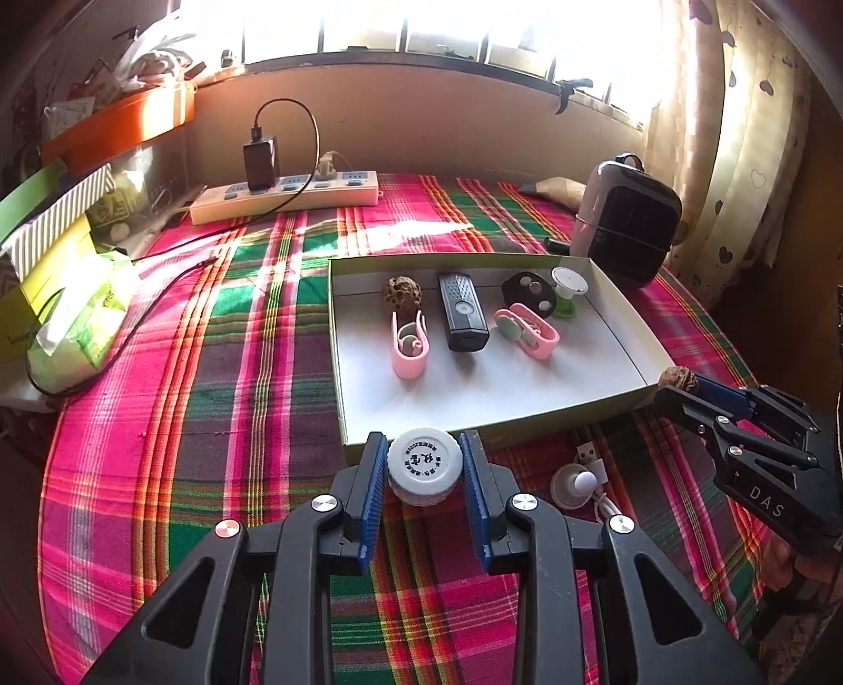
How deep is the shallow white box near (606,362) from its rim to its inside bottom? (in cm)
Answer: 3
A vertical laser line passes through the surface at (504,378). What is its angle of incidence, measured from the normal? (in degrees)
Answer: 0
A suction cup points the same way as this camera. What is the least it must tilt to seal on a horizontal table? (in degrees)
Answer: 44
